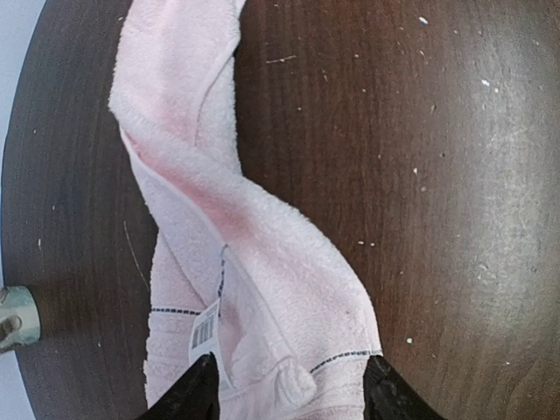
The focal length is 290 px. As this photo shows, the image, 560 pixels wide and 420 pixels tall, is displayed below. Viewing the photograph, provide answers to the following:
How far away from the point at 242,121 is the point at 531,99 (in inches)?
6.56

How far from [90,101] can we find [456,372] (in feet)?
1.136

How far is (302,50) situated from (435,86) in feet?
0.256

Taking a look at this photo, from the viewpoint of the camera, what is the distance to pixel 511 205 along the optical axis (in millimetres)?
119

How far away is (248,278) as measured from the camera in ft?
0.426

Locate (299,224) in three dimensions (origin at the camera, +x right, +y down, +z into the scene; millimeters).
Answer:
(5, 2, 134)

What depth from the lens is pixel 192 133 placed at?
155 millimetres

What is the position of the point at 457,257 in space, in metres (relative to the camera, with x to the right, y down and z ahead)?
(0.083, 0.019, 0.128)

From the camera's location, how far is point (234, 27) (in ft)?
0.514

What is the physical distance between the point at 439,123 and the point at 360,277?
0.089 m

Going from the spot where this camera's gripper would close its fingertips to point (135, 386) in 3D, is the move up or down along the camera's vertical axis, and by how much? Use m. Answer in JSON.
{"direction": "down", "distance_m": 0.088}

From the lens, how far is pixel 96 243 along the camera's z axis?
0.683 feet

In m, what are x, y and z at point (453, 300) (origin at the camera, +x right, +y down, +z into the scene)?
(0.083, 0.041, 0.128)

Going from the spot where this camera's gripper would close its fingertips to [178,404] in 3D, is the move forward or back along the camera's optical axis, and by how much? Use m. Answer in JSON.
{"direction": "back", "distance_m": 0.032}

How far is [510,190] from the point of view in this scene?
0.119m

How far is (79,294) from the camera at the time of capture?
0.220 m

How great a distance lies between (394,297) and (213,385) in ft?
0.311

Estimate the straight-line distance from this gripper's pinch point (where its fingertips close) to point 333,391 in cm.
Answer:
5.5

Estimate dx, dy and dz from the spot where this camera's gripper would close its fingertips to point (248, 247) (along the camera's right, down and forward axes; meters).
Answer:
(-0.019, -0.040, 0.039)

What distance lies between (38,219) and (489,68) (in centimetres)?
41.5

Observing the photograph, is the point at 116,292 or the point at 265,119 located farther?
the point at 116,292

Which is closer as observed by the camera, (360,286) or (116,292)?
(360,286)

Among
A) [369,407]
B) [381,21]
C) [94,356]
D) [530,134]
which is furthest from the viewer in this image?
[94,356]

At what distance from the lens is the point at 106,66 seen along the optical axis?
0.211 metres

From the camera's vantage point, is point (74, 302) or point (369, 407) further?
point (74, 302)

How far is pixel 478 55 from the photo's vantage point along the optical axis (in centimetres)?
12.1

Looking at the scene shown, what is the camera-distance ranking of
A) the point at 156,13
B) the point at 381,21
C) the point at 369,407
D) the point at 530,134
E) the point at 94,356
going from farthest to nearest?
the point at 94,356 > the point at 156,13 > the point at 381,21 > the point at 530,134 > the point at 369,407
